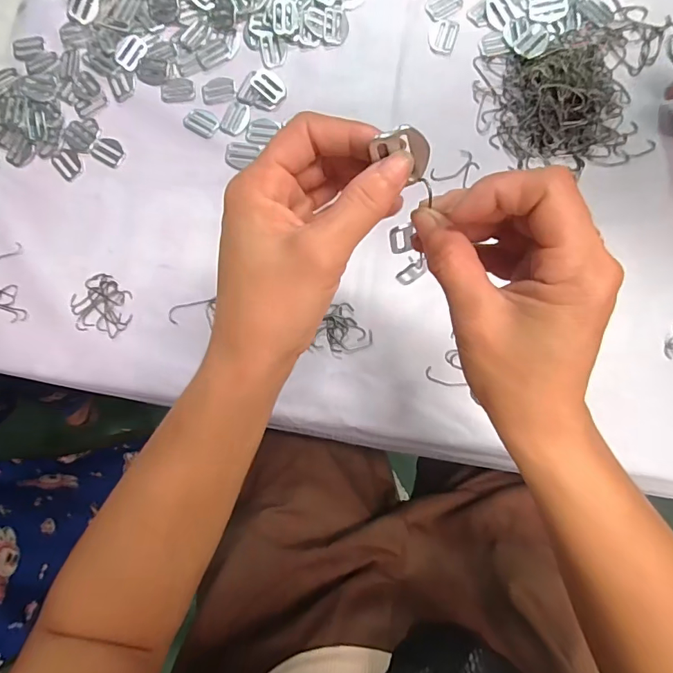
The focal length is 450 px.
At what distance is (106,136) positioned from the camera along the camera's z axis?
16.39 inches

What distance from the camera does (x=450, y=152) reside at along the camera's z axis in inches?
15.60

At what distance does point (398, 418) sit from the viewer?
37.2 centimetres

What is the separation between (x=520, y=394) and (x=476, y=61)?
0.349 metres

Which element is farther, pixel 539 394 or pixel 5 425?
pixel 5 425

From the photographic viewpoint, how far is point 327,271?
0.601 feet

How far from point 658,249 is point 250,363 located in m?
0.354

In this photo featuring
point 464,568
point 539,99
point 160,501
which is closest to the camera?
point 160,501

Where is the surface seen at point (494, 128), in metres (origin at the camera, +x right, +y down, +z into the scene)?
(0.138, -0.183, 0.396)

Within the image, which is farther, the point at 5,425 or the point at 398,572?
the point at 5,425

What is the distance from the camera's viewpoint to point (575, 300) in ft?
0.566

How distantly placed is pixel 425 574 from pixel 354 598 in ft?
0.281

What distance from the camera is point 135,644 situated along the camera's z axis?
254mm

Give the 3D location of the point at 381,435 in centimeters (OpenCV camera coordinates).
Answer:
(3.7, 8.1, 37.6)

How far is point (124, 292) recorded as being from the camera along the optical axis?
1.308 feet

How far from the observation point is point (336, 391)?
377 millimetres

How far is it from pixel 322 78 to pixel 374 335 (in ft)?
0.810

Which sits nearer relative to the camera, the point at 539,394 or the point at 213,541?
the point at 539,394

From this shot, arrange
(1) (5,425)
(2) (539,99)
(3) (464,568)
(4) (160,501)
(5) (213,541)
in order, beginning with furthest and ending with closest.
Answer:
(1) (5,425)
(3) (464,568)
(2) (539,99)
(5) (213,541)
(4) (160,501)

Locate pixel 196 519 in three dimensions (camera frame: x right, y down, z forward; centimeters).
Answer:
(-7.4, 9.7, 23.9)

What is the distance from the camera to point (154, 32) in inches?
16.73

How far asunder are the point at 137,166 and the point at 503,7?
0.363 meters

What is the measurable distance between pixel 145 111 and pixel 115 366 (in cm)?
24.1
